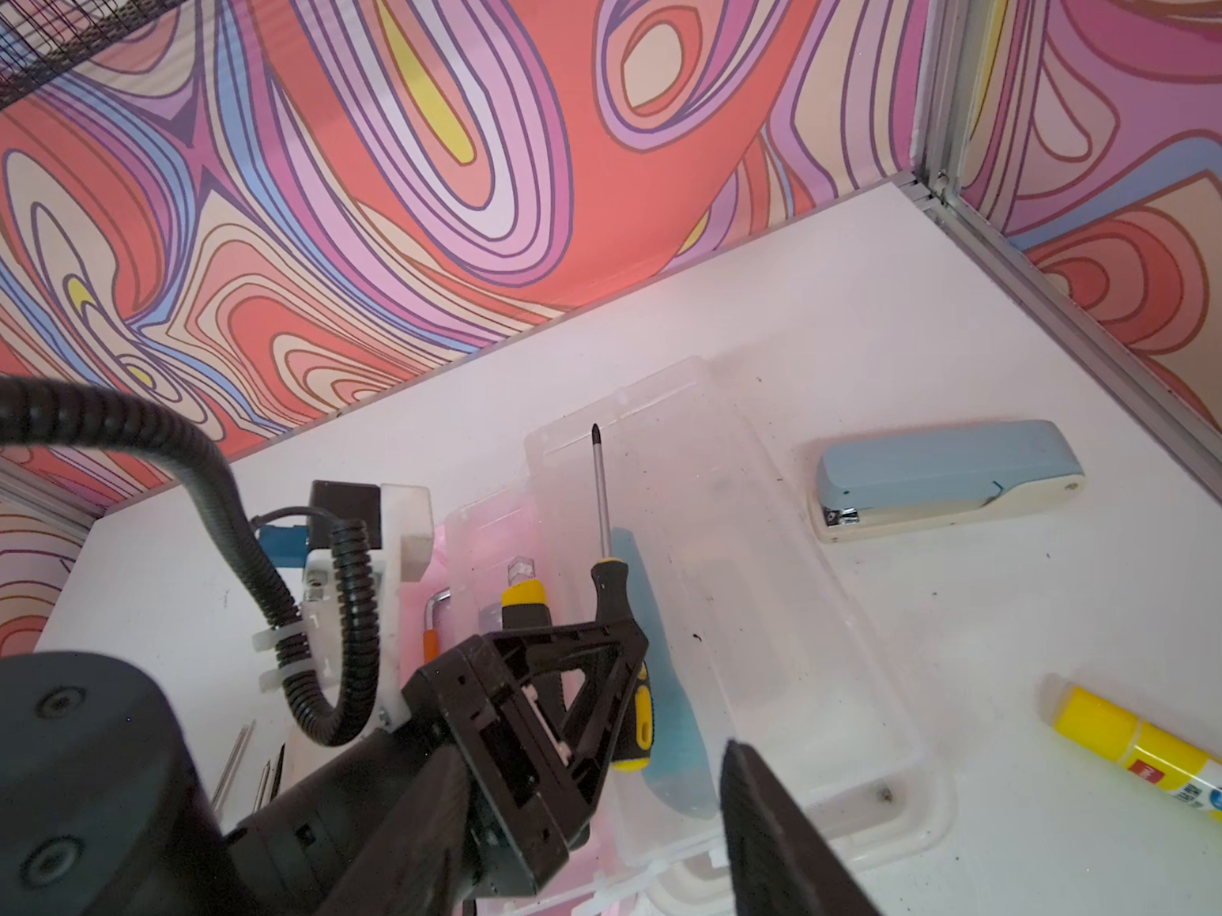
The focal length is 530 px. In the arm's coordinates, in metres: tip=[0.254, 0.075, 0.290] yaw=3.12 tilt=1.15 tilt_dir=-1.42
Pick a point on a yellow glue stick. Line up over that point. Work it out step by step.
Yellow glue stick: at (1201, 796)
Spot straight below the gripper: (753, 858)
Error right in the picture ≈ 0.205 m
Error up in the picture ≈ 0.016 m
Picture right, in the arm's axes = (cos(yaw), sin(yaw)) = (cos(3.12), sin(3.12)) = (-1.000, 0.022)
Picture up, in the arm's axes = (-sin(yaw), cos(yaw)) = (-0.022, -1.000)
Move = error right × picture right + error up × picture up = 0.205 × (-1.000, 0.022) + 0.016 × (-0.022, -1.000) = (-0.205, -0.011) m
New position = tip + move = (0.254, 0.075) + (-0.205, -0.011) = (0.049, 0.064) m
Distance to move = √((-0.205)² + (-0.011)²) = 0.205 m
Lined up to begin with (within 0.02 m)? 0.205 ≥ 0.02, so no
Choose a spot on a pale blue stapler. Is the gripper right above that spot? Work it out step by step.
Pale blue stapler: at (940, 480)
Spot straight below the gripper: (753, 858)
Error right in the picture ≈ 0.153 m
Error up in the picture ≈ 0.174 m
Picture right, in the arm's axes = (cos(yaw), sin(yaw)) = (cos(3.12), sin(3.12)) = (-1.000, 0.022)
Picture up, in the arm's axes = (-sin(yaw), cos(yaw)) = (-0.022, -1.000)
Move = error right × picture right + error up × picture up = 0.153 × (-1.000, 0.022) + 0.174 × (-0.022, -1.000) = (-0.157, -0.171) m
New position = tip + move = (0.254, 0.075) + (-0.157, -0.171) = (0.097, -0.096) m
Distance to move = √((-0.157)² + (-0.171)²) = 0.232 m
Lined up (within 0.02 m)? 0.232 ≥ 0.02, so no
